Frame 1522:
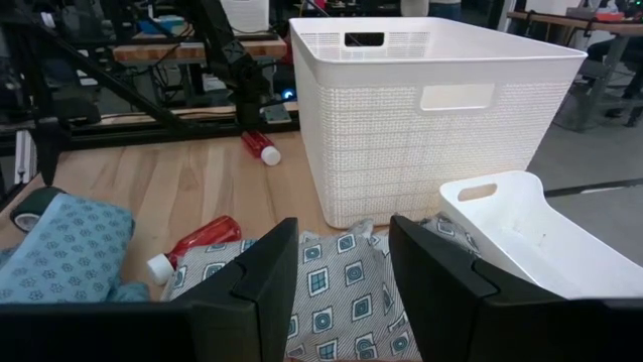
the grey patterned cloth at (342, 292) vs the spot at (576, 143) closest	The grey patterned cloth at (342, 292)
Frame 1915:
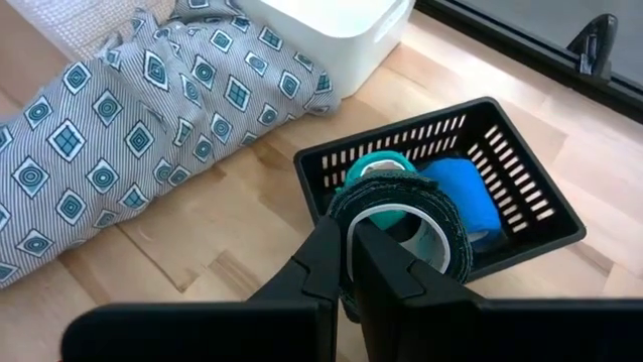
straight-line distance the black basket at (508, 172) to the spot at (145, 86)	25.3 cm
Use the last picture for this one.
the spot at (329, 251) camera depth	7.9 cm
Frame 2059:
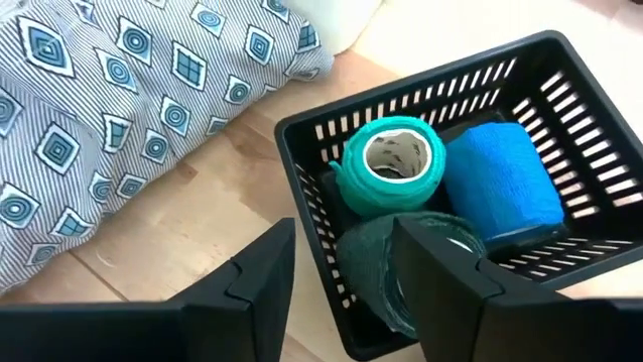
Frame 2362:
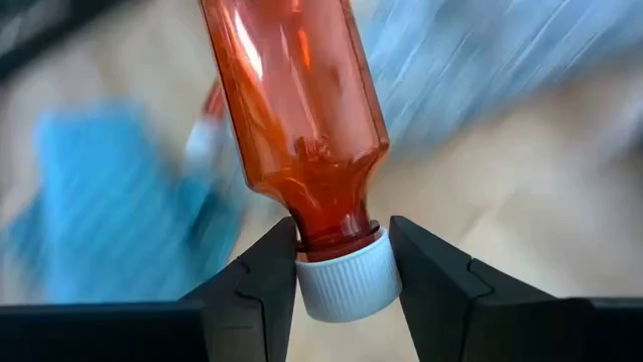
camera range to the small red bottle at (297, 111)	8.7 cm
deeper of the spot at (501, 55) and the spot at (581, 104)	The spot at (581, 104)
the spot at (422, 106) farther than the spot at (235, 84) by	12.2 cm
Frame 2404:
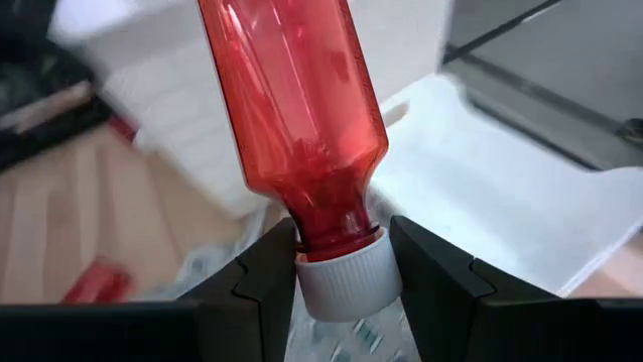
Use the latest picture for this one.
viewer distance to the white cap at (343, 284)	8.4 cm
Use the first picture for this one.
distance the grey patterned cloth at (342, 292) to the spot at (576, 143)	320.7 cm
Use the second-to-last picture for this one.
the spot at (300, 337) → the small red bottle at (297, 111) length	18.4 cm
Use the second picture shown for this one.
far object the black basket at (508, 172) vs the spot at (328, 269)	The black basket at (508, 172)
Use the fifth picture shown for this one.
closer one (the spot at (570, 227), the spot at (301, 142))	The spot at (301, 142)
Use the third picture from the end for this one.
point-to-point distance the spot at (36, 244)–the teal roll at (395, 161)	18.9 cm
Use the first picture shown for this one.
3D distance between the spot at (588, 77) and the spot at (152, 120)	379.8 cm
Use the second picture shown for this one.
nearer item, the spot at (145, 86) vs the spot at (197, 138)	The spot at (145, 86)
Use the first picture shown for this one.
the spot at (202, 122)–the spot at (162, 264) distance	42.1 cm
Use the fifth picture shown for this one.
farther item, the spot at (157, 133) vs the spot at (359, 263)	The spot at (157, 133)
